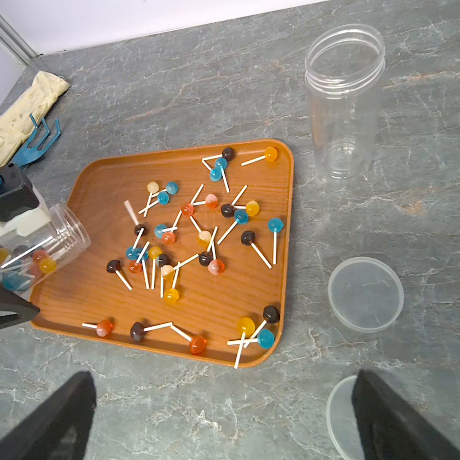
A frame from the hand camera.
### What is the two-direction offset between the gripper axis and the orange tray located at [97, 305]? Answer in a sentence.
Move the gripper 5.6 inches left and 5.2 inches down.

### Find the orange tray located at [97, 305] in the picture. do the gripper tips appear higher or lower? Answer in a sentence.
In the picture, the gripper tips appear lower than the orange tray located at [97, 305].

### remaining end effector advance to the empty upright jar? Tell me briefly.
Looks like 6.3 inches.

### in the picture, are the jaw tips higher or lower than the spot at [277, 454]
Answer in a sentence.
In the picture, the jaw tips appear higher than the spot at [277, 454].

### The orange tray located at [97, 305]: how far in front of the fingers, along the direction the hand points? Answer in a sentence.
That'd be 7.5 inches.

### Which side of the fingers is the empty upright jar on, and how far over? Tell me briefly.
3.4 inches right, roughly.

